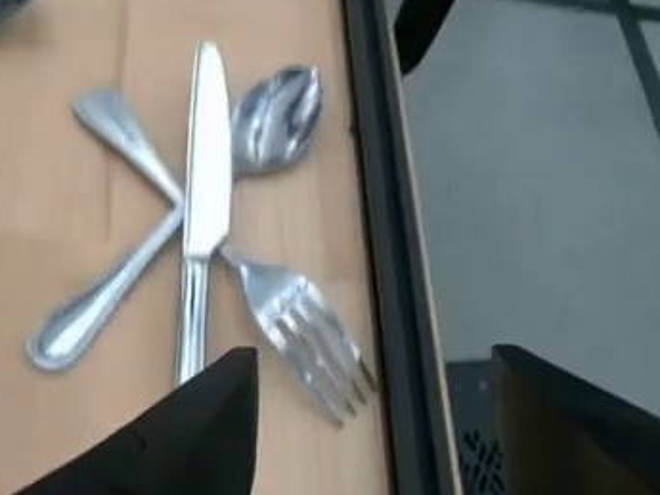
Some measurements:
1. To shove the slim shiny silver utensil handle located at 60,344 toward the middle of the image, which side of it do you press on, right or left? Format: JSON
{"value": "left"}
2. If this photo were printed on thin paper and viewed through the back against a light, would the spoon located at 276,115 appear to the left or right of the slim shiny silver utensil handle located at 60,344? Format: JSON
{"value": "left"}
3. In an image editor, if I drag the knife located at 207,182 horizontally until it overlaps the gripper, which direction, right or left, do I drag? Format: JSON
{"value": "right"}
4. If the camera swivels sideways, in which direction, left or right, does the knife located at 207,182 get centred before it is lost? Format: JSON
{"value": "left"}
